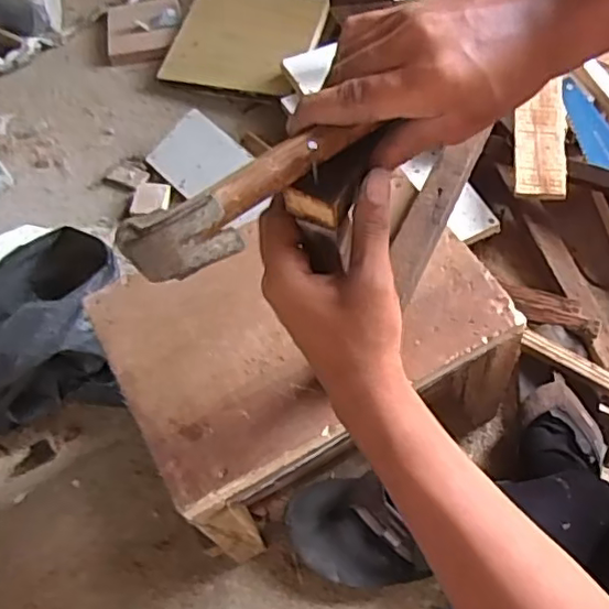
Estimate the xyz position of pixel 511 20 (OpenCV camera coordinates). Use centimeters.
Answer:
(10.8, -14.2, 32.7)

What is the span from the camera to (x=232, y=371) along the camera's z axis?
53.8 cm

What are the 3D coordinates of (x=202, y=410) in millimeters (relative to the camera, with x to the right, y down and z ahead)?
(-76, 88, 525)

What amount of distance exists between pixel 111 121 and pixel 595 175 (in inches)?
27.98

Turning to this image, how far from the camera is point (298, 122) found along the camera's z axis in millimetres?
351

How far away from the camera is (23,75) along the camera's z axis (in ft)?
3.711

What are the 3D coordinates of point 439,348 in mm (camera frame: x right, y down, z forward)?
(118, 40, 526)

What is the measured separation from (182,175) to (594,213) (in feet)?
1.834

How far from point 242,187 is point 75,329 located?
18.11 inches

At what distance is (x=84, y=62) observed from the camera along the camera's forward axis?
113.1 cm

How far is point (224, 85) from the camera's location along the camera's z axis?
1047mm

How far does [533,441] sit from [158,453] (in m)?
0.380

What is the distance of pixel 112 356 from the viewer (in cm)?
56.9

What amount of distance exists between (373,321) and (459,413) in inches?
15.99

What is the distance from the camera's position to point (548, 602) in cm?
26.8

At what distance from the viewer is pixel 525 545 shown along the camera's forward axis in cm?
29.2

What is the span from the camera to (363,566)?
2.018 feet
